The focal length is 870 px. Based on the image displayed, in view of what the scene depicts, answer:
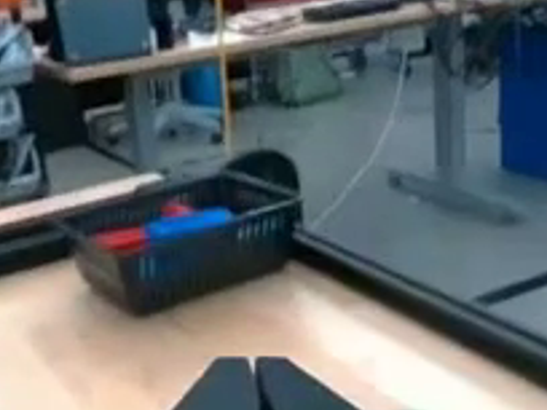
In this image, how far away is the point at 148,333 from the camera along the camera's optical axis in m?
0.556

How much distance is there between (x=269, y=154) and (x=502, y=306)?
178.4 cm

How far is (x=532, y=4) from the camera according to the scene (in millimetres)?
2855

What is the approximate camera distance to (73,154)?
12.333ft

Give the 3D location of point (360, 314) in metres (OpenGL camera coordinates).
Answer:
(0.053, -0.070, -0.560)

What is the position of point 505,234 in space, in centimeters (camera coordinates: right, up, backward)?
(72.9, -9.7, -289.5)

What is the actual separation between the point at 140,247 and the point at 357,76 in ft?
16.007

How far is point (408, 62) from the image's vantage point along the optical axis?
518.6 centimetres

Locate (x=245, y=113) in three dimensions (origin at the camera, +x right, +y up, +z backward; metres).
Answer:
(-0.169, 0.499, -4.839)

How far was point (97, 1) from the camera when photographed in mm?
2163

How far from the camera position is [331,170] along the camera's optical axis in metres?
3.721

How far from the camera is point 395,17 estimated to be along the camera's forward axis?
2.617 metres

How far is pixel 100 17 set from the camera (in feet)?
7.128

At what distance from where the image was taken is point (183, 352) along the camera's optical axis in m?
0.528

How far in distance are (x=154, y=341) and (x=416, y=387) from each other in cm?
16.9

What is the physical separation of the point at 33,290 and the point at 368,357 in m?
0.271

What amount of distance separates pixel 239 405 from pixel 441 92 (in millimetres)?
3055
